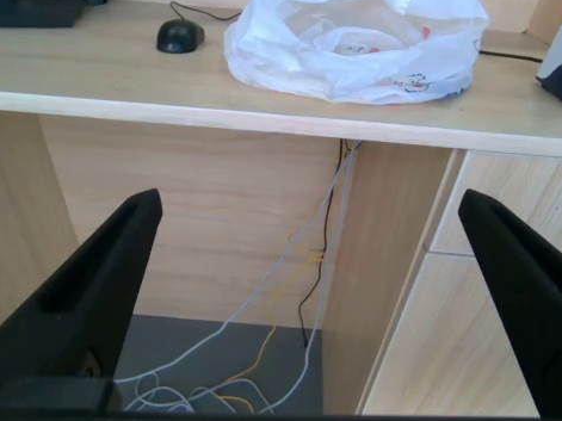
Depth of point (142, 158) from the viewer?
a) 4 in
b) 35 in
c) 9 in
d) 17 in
b
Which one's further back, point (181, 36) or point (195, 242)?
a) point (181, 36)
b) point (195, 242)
b
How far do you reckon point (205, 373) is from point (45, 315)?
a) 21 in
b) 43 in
b
